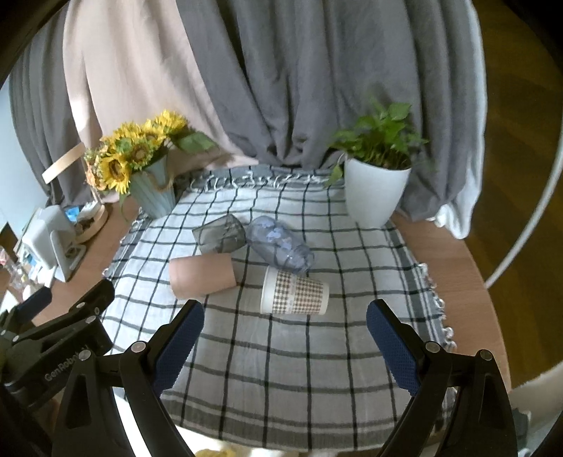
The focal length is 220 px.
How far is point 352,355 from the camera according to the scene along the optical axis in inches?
8.83

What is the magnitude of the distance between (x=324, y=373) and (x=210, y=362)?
0.147 meters

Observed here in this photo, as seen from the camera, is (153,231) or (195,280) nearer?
(195,280)

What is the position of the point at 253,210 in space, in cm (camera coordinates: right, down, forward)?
(-6.3, -5.5, 43.4)

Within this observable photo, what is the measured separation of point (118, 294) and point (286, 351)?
303 mm

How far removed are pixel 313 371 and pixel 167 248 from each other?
33.0cm

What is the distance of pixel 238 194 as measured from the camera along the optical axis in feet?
1.561

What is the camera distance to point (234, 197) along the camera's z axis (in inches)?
18.51

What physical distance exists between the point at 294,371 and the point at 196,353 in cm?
13.4

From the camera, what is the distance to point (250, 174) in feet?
1.698

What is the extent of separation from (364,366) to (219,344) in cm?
19.0

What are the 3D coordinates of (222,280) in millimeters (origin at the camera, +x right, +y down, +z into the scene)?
(-87, 60, 294)

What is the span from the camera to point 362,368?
21.0 cm

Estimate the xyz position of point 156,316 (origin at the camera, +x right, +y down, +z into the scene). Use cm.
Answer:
(-19.9, 12.3, 27.6)

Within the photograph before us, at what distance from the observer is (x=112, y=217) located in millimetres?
425

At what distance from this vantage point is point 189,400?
198 millimetres

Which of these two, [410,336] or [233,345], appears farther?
[233,345]

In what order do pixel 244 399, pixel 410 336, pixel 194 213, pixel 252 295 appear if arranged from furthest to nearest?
1. pixel 194 213
2. pixel 252 295
3. pixel 244 399
4. pixel 410 336

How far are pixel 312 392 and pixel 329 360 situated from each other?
46mm

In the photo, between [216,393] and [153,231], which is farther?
[153,231]

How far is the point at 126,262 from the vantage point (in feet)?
1.111

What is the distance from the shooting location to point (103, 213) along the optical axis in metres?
0.411

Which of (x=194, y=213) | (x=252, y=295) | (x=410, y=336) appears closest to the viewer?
(x=410, y=336)
